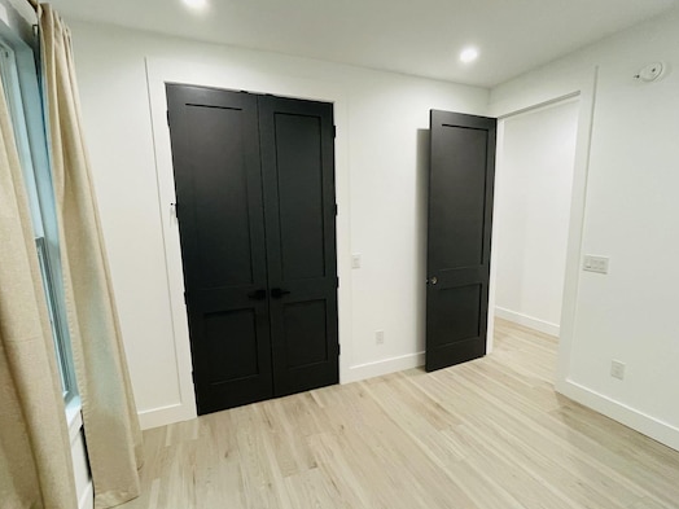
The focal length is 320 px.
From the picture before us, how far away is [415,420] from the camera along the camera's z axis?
213cm

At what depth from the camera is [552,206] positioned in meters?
3.60

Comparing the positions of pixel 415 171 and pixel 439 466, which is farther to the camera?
pixel 415 171

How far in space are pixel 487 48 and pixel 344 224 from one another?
5.03 feet

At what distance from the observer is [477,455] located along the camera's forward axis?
1795mm

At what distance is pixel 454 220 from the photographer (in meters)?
2.74

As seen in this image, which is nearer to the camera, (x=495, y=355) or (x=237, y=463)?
(x=237, y=463)

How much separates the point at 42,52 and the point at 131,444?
1.88 metres

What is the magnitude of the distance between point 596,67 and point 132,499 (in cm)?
374

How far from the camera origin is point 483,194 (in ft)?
9.35

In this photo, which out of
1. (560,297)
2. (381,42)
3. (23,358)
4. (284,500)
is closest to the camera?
(23,358)

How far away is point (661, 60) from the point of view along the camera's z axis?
1.85 m

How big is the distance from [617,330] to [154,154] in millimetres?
3202

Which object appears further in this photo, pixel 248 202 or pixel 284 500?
pixel 248 202

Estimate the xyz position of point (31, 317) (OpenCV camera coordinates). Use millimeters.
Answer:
(-880, 184, 904)

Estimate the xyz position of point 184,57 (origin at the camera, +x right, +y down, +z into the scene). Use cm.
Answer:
(-95, -121, 202)

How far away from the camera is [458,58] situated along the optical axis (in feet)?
7.64

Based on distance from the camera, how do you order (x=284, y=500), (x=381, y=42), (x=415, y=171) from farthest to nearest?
(x=415, y=171)
(x=381, y=42)
(x=284, y=500)

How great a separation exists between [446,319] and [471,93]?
201 centimetres

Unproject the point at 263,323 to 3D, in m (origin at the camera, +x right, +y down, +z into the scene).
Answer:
(-0.56, 0.51, 2.31)

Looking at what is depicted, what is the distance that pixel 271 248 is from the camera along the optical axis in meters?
2.28

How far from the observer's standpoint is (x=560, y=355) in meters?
2.41

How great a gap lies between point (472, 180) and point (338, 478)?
8.06ft
